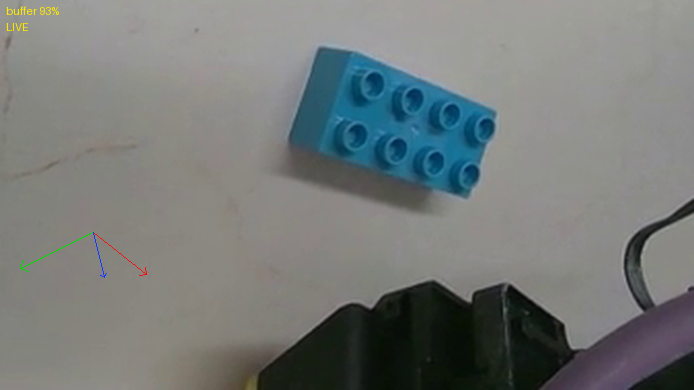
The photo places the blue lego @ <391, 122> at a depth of 25.1 cm.
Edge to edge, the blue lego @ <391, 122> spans 3.1 cm.
